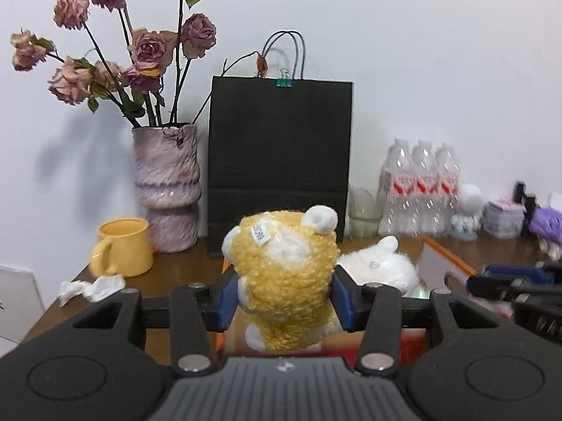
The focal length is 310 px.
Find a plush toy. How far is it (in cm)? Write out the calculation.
Pixel: (282, 255)
Endpoints: (238, 287), (331, 274)
Size in the image = √((331 − 238)² + (287 − 274)²) = 94 px
True size ≈ 4.0 cm
Distance = focal length × true size / size in the image = 310 × 4.0 / 94 = 13.2 cm
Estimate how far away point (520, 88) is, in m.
0.669
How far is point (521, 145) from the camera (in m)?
0.711
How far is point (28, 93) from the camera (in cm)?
55.7
